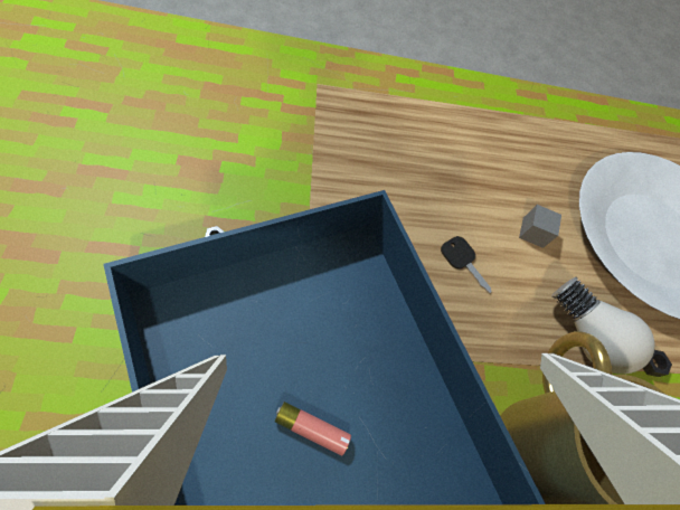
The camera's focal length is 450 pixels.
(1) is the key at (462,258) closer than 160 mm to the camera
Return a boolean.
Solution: false
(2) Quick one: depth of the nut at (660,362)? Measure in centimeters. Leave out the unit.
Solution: 37.3
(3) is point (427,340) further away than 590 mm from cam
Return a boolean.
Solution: false
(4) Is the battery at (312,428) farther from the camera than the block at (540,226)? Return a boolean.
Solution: false
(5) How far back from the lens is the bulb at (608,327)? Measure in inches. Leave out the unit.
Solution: 13.2
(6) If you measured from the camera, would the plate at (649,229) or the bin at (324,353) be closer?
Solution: bin
